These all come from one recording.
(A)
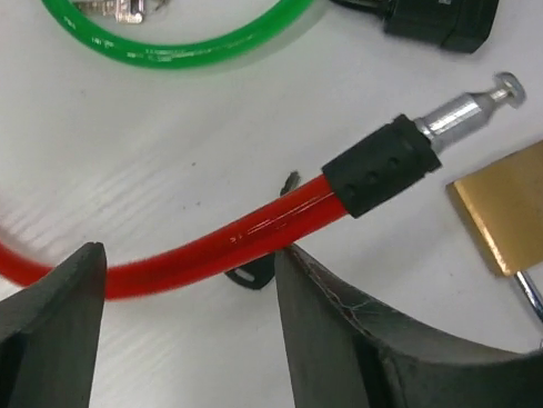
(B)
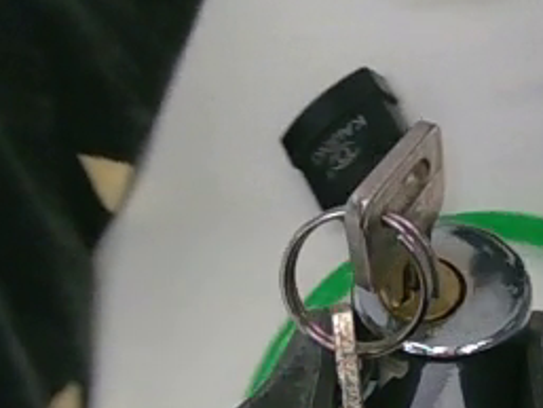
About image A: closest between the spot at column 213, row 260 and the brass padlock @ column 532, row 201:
the spot at column 213, row 260
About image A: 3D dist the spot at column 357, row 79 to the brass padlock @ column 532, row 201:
0.102 metres
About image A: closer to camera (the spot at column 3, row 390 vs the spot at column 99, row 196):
the spot at column 3, row 390
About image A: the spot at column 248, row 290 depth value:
0.236 metres
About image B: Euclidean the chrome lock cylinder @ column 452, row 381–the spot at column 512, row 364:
0.010 metres
